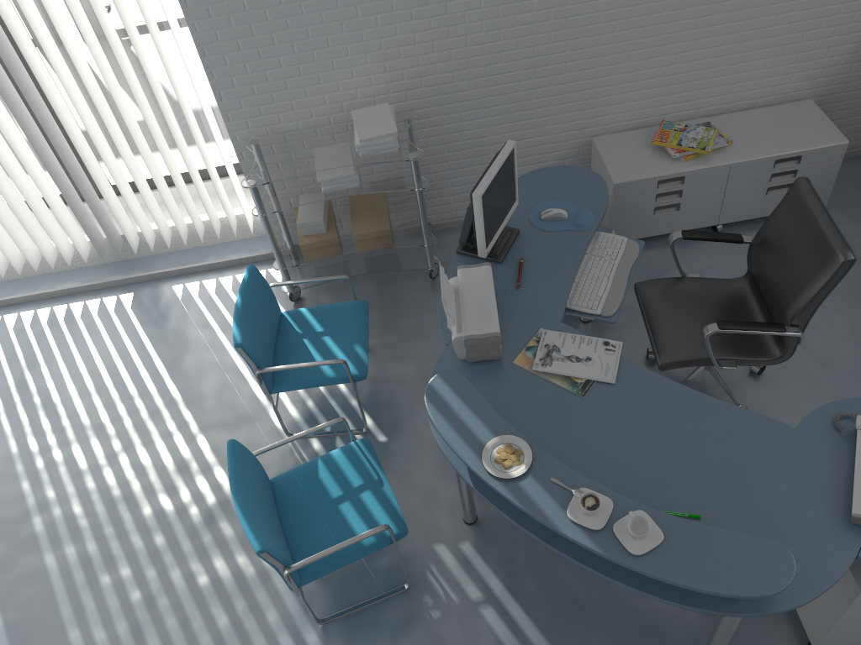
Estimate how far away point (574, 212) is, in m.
3.283
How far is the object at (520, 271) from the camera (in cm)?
308.7
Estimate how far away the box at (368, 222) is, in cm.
406.0
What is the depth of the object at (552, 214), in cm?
328.9
